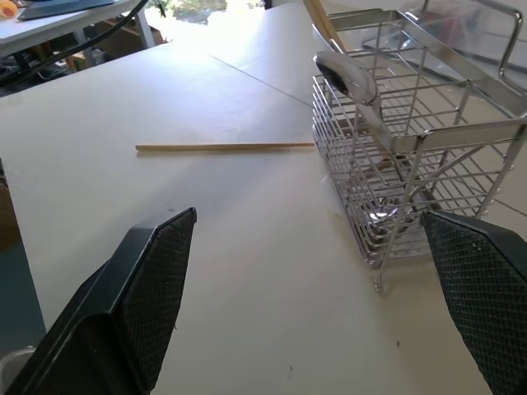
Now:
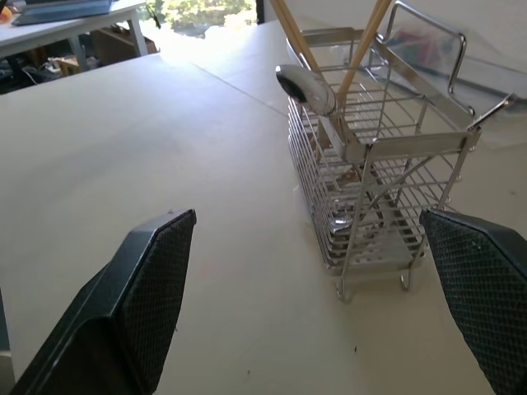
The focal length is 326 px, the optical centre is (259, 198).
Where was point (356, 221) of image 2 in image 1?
[401, 214]
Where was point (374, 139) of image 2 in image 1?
[424, 129]
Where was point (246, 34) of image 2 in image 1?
[256, 20]
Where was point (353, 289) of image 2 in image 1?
[391, 282]
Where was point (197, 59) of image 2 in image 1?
[208, 48]
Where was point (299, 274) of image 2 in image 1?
[334, 268]
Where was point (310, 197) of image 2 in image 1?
[342, 189]
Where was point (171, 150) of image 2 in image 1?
[191, 143]
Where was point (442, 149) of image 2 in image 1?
[497, 138]
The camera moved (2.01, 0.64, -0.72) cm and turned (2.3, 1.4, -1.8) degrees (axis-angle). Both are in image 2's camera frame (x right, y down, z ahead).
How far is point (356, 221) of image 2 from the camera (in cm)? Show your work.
Match in image 1: (401, 214)
Lens distortion: small
Corrected for the turn = (401, 214) rotated by (-2.3, -1.4, 1.8) degrees = (391, 231)
Parallax in x = 391 - 356 = 35 px
Pixels from centre = 391 - 259 = 132 px
Depth = (focal length × move right - pixels from centre × move ahead) / parallax = (326 × 2.01 - 132 × (-0.72)) / 35 = (655.26 - (-95.04)) / 35 = 750.3 / 35 = 21.4 cm
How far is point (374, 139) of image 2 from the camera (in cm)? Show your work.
Match in image 1: (424, 129)
Lens distortion: small
Corrected for the turn = (424, 129) rotated by (-2.3, -1.4, 1.8) degrees = (415, 148)
Parallax in x = 415 - 374 = 41 px
Pixels from centre = 415 - 259 = 156 px
Depth = (focal length × move right - pixels from centre × move ahead) / parallax = (326 × 2.01 - 156 × (-0.72)) / 41 = (655.26 - (-112.32)) / 41 = 767.58 / 41 = 18.7 cm
